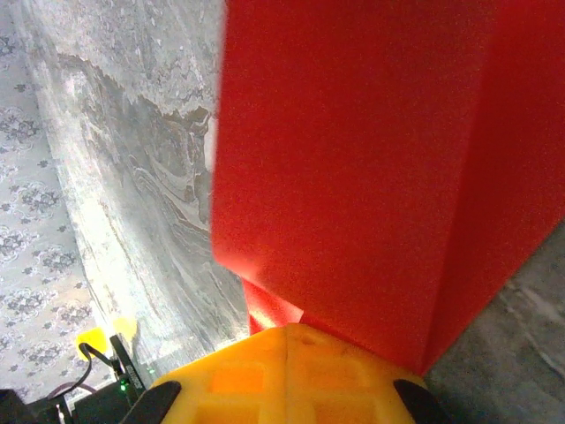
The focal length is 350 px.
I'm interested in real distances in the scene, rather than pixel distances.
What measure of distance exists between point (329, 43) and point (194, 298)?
0.428ft

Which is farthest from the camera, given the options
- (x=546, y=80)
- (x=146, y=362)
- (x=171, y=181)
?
(x=146, y=362)

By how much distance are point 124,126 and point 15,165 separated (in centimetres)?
48.9

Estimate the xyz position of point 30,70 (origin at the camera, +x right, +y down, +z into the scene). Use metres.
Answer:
(-0.332, -0.186, 0.447)

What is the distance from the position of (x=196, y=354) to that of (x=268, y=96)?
0.152m

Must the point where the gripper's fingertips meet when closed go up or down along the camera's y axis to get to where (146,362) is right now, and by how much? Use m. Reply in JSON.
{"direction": "down", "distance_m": 0.109}

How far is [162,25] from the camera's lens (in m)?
0.111

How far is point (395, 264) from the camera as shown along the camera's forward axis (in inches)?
2.40

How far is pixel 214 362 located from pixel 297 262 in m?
0.028

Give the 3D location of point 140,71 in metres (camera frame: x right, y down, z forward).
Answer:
(-0.057, -0.056, 0.137)

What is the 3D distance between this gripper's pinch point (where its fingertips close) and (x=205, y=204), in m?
0.056

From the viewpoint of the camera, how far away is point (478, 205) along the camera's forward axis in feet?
0.158

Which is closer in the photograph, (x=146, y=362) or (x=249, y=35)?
(x=249, y=35)

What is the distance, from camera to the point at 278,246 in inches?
3.47

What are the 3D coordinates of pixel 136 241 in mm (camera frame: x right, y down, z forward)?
(-95, 19, 222)

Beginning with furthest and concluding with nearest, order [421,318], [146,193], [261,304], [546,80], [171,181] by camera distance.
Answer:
[146,193]
[171,181]
[261,304]
[421,318]
[546,80]

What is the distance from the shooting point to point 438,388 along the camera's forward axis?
0.205 ft

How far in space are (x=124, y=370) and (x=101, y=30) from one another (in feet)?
1.311

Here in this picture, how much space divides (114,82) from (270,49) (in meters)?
0.131

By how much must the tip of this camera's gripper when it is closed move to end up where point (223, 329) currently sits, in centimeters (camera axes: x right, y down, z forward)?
(-2.6, 1.3, 4.7)

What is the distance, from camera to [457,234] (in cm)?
5.1

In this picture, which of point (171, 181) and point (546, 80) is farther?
point (171, 181)

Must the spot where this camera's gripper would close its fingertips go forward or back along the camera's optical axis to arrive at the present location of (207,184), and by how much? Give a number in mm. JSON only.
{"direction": "forward", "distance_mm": 23}

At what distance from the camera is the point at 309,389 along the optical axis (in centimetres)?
6.1

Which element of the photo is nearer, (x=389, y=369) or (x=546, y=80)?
(x=546, y=80)

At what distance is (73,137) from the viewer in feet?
1.025

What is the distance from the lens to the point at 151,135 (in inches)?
5.77
